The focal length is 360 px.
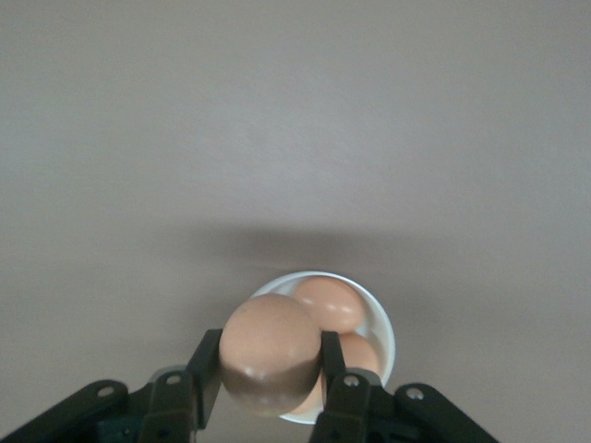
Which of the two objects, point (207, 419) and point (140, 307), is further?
point (140, 307)

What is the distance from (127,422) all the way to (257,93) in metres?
0.250

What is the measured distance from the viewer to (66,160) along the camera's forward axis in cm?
29.8

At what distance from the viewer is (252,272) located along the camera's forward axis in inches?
12.01

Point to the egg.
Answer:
(269,358)

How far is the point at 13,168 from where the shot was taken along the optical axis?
0.299 meters

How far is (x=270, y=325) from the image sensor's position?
15.6cm

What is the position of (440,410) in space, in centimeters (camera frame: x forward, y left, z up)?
(10.1, -4.1, -5.3)

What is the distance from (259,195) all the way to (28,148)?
0.650ft

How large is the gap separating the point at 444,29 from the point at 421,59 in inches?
1.19

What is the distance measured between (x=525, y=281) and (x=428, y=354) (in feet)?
0.343

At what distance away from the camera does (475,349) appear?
1.017 feet

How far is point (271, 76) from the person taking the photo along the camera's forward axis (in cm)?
29.0

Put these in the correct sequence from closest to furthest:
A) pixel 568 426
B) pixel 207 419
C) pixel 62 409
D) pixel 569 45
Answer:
pixel 62 409 < pixel 207 419 < pixel 569 45 < pixel 568 426

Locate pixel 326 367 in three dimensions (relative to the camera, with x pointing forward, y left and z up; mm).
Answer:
(128, -10, -52)

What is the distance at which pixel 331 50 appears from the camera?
0.288 metres

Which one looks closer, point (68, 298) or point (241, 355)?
point (241, 355)

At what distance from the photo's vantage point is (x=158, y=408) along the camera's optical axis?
10.3cm
